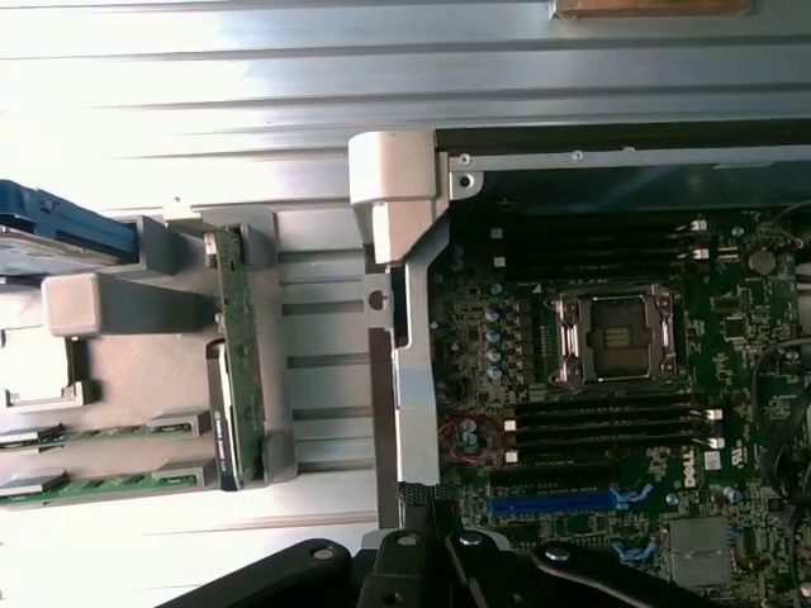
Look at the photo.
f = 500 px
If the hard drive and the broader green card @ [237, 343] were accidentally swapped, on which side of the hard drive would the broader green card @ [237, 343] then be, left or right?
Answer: left
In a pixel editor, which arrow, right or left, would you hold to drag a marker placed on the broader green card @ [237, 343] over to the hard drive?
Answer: left
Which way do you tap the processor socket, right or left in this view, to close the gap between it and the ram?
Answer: left
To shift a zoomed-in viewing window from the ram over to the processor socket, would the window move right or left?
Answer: right
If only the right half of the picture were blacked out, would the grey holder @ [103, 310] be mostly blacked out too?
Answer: no
